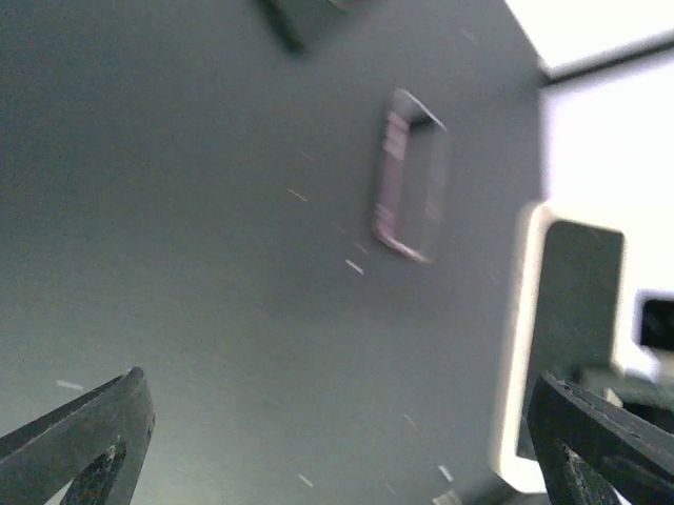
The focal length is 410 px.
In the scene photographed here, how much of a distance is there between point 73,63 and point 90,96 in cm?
1.6

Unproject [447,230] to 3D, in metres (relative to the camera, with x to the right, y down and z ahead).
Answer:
(0.119, -0.027, 0.454)

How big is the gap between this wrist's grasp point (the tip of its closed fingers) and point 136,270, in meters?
0.160

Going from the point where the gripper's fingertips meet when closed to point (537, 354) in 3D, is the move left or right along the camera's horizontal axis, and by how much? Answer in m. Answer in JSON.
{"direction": "right", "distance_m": 0.107}

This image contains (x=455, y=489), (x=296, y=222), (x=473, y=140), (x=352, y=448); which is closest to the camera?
(x=296, y=222)

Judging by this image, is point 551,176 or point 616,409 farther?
point 551,176

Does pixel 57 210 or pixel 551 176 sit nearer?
pixel 57 210

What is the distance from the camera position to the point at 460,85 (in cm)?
50.0

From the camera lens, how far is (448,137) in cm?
46.7

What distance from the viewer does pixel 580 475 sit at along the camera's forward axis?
0.080 m

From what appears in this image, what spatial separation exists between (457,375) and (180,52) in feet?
1.306

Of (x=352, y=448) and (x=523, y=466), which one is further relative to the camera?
(x=352, y=448)

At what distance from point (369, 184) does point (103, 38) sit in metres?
0.215

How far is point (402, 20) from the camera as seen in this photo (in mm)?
413

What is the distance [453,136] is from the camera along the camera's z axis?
1.563ft

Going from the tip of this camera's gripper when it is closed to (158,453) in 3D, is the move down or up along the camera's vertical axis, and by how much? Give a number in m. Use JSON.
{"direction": "down", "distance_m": 0.072}

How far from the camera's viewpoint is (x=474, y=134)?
520 millimetres

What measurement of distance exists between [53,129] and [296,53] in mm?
178

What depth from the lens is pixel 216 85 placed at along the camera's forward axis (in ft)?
0.833

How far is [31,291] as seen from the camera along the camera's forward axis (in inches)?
7.10

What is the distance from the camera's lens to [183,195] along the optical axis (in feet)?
0.771

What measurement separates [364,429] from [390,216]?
0.606ft

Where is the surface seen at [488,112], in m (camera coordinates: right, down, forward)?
(0.202, -0.193, 0.554)

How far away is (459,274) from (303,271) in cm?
23.5

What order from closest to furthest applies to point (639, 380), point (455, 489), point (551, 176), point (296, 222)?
1. point (639, 380)
2. point (296, 222)
3. point (455, 489)
4. point (551, 176)

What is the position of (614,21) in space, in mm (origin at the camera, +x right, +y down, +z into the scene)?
(473, -401, 700)

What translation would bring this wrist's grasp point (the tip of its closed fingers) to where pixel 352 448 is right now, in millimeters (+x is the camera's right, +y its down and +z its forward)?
(11, 119, 229)
